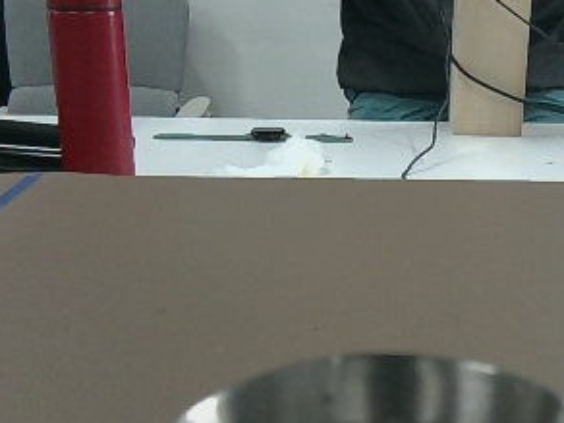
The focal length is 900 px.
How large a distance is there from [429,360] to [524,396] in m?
0.01

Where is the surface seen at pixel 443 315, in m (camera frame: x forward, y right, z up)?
(0.401, 0.073, -0.047)

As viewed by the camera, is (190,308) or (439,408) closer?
(439,408)

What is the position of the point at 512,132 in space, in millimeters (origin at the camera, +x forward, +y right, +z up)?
(1194, 311, 108)

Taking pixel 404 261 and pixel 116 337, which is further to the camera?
pixel 404 261

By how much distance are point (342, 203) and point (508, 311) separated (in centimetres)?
18.5

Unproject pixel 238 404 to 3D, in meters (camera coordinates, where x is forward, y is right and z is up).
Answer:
(0.102, -0.005, -0.022)

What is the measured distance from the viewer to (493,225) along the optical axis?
521 millimetres

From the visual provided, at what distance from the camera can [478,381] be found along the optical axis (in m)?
0.10

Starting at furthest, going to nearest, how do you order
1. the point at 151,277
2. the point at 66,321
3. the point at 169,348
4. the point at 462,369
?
the point at 151,277 > the point at 66,321 > the point at 169,348 > the point at 462,369

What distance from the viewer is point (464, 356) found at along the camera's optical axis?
364 millimetres

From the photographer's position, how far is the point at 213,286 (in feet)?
1.45

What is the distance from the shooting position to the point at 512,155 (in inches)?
43.05

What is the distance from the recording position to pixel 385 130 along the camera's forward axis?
1247 mm

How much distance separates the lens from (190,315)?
41.0cm

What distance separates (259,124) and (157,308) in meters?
0.87

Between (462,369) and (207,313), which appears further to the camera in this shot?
(207,313)

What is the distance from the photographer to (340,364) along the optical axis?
0.342ft

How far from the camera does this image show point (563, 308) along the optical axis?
0.41 meters

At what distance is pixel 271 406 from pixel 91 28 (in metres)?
0.74

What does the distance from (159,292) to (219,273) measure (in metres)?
0.03

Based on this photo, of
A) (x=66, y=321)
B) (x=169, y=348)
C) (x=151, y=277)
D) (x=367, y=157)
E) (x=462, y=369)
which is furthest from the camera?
(x=367, y=157)

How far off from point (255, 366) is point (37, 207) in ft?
0.85
